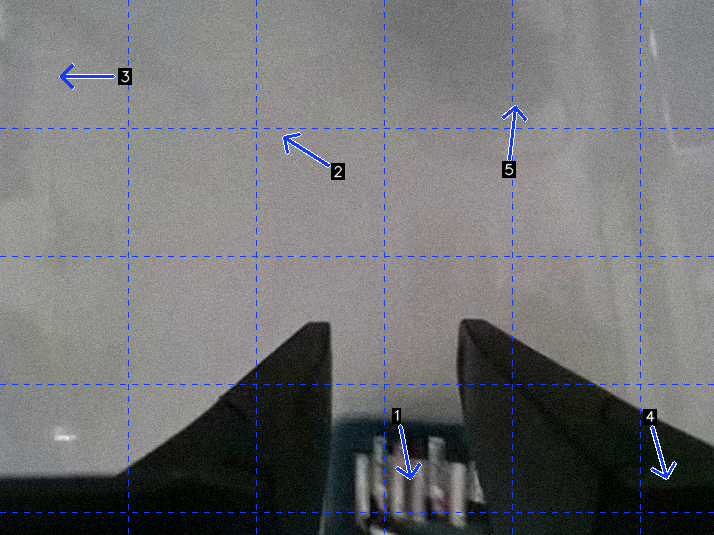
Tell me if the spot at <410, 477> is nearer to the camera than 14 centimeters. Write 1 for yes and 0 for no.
0
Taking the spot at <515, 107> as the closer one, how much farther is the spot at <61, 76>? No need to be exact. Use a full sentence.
Relative to the camera, the spot at <61, 76> is deeper than the spot at <515, 107> by 8 centimeters.
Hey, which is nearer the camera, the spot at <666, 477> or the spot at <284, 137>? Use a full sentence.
Between the spot at <666, 477> and the spot at <284, 137>, the one closer to the camera is the spot at <666, 477>.
